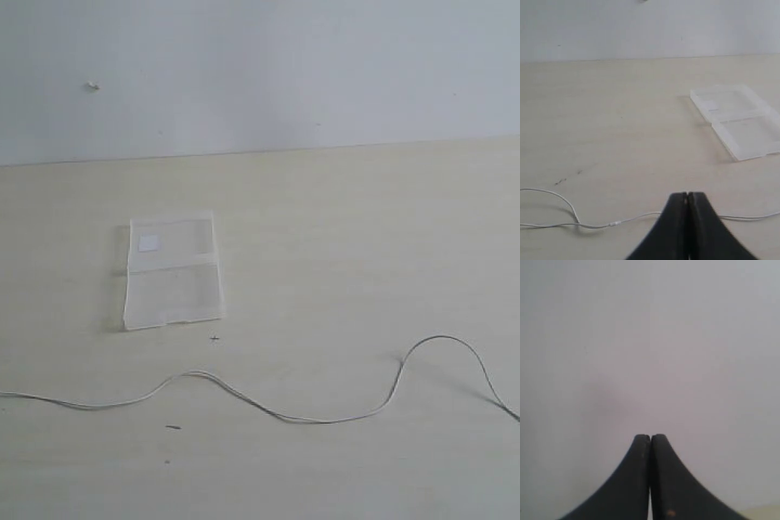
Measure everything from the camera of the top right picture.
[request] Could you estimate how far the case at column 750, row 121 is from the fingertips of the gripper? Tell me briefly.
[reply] 39.2 cm.
